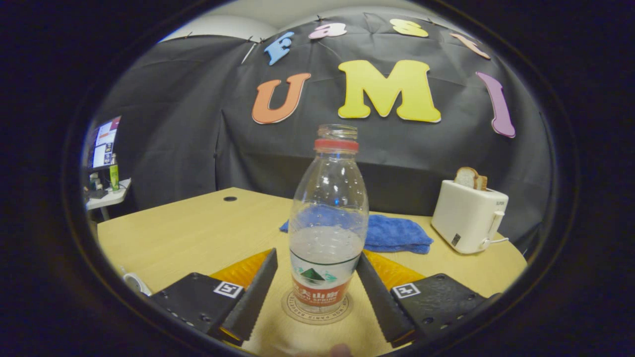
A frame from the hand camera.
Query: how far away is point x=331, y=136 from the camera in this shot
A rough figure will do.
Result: around 113 mm
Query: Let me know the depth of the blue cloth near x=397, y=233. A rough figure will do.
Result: around 328 mm
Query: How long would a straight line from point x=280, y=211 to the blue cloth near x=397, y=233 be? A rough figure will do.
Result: around 358 mm
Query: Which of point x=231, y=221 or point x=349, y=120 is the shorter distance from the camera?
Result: point x=231, y=221
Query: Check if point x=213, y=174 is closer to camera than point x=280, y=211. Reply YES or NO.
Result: NO
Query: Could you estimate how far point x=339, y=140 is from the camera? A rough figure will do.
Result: around 110 mm
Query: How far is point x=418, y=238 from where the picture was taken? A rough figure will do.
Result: around 288 mm
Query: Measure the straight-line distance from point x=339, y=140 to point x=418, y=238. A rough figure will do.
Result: around 330 mm
